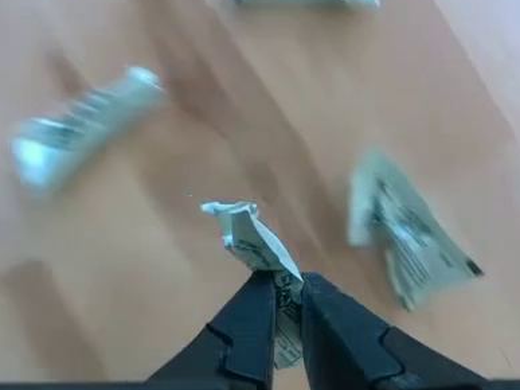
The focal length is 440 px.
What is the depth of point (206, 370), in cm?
6.1
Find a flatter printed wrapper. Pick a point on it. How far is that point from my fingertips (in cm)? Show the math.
Where the fingertips would meet: at (295, 297), depth: about 10.9 cm
Flatter printed wrapper: at (393, 218), depth: about 15.4 cm
Ahead = object depth - fingertip depth = 15.4 - 10.9 = 4.5 cm
Right of the fingertips: about 3.9 cm
Down from the fingertips: about -2.0 cm
Total distance = sqrt(ahead^2 + right^2 + down^2) = sqrt(4.5^2 + 3.9^2 + (-2.0)^2) = 6.3 cm
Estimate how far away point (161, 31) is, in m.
0.164
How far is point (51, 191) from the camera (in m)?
0.160
